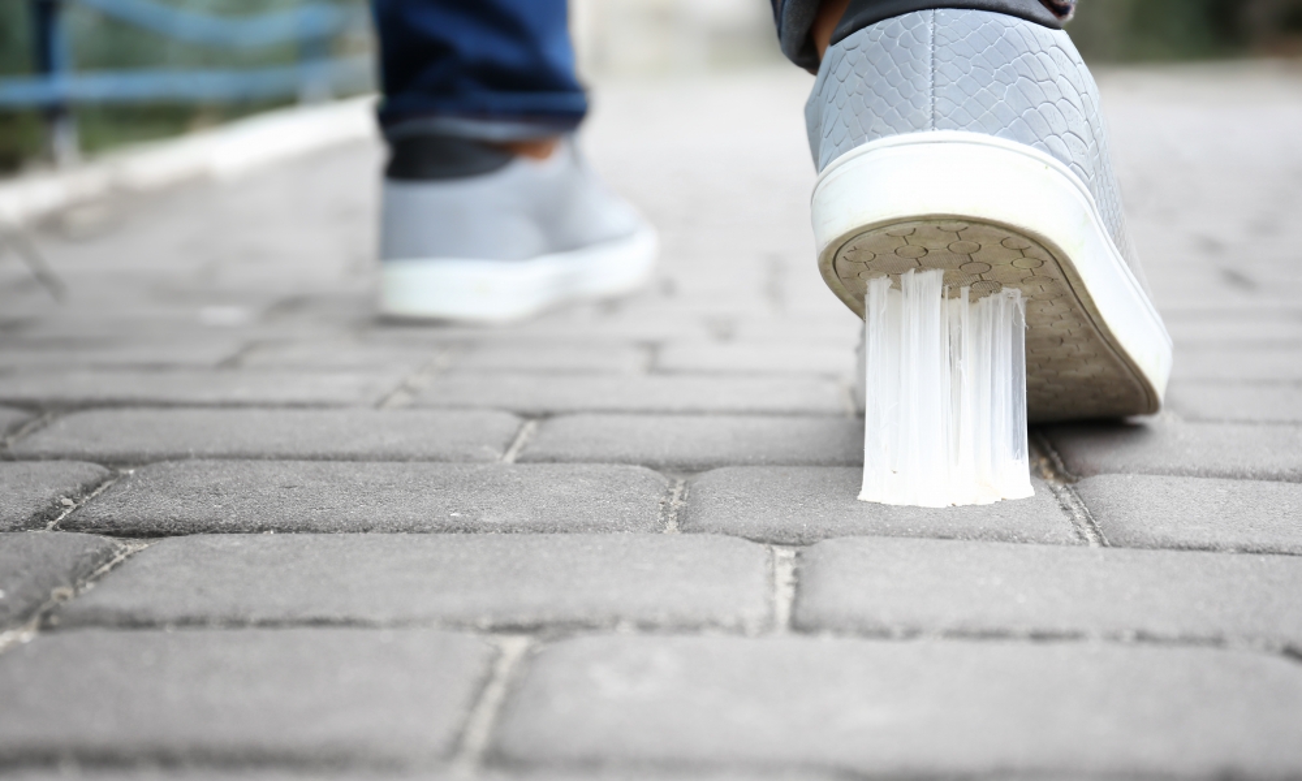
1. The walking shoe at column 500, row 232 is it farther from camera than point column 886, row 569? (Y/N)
Y
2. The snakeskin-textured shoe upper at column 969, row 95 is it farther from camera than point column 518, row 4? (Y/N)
N
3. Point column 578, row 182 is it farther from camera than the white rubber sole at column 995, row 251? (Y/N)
Y
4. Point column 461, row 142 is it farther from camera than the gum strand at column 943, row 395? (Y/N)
Y
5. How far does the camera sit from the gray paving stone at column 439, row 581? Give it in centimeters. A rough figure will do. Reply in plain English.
In this image, the depth of the gray paving stone at column 439, row 581 is roughly 55 cm.
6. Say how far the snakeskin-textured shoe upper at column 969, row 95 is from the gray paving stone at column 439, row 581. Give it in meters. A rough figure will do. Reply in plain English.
A straight line from the snakeskin-textured shoe upper at column 969, row 95 to the gray paving stone at column 439, row 581 would be 0.21 m long.
